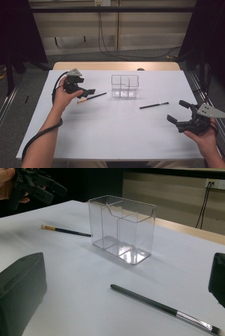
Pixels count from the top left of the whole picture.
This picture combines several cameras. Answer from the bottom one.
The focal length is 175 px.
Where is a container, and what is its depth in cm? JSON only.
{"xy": [122, 227], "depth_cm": 30.4}
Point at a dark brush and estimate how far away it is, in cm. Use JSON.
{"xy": [166, 309], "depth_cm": 22.7}
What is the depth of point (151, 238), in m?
0.328
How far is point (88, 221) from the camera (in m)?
0.527
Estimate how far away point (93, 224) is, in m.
0.365
